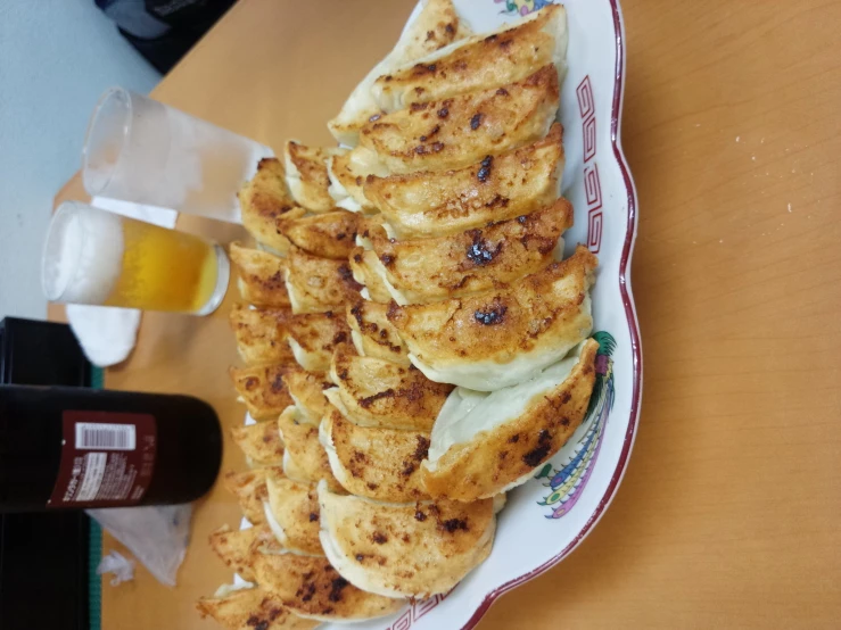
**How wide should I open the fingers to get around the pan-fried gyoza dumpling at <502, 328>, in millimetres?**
around 39 millimetres

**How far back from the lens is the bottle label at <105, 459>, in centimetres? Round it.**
around 48 centimetres

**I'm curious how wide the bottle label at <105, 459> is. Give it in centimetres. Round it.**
around 7 centimetres

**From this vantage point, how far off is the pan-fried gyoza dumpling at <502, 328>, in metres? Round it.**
around 0.34 metres

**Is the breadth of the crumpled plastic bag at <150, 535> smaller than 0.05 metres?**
no

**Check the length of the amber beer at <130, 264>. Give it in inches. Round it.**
around 5 inches

